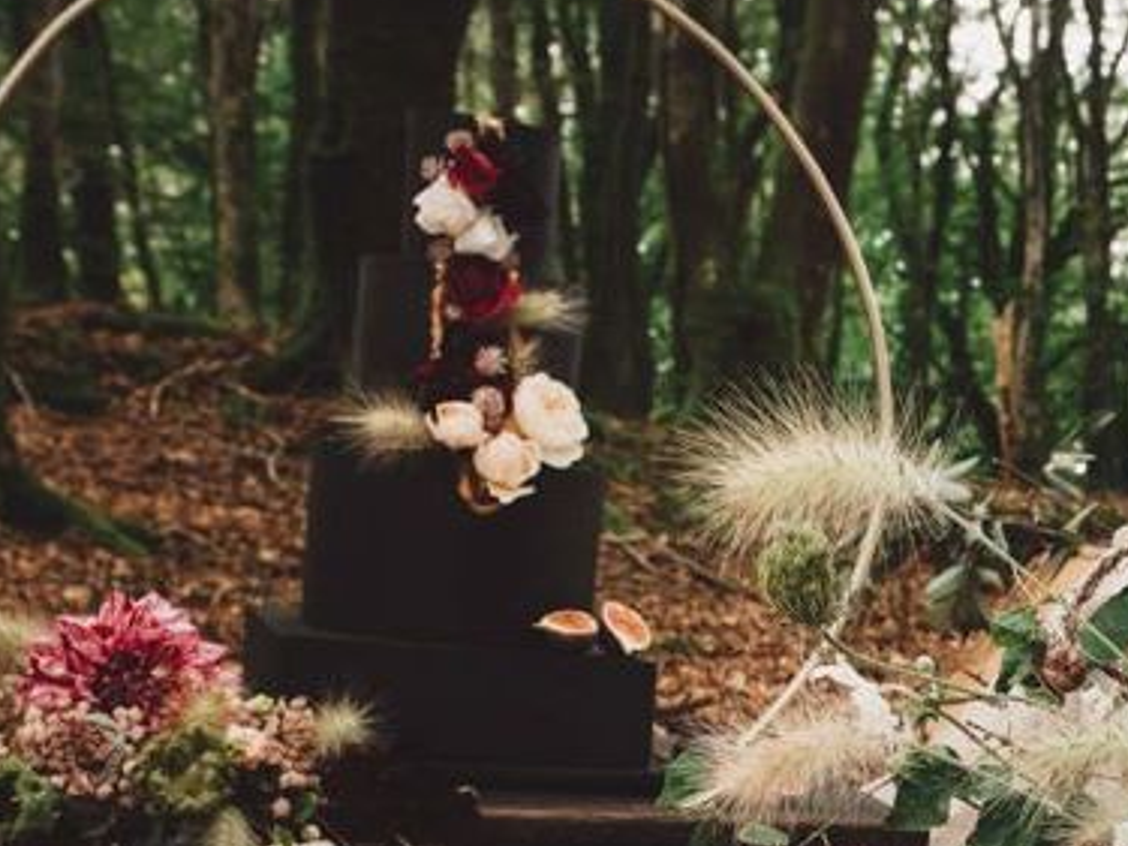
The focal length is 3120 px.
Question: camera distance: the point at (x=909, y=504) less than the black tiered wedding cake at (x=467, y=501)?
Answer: Yes.

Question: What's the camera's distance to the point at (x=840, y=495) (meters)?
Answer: 1.117 m.

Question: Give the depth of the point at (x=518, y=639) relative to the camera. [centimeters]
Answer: 196.0 cm.

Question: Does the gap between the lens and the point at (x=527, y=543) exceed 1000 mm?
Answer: Yes.

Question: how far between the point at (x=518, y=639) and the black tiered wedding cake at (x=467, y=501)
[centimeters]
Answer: 10.2 cm.

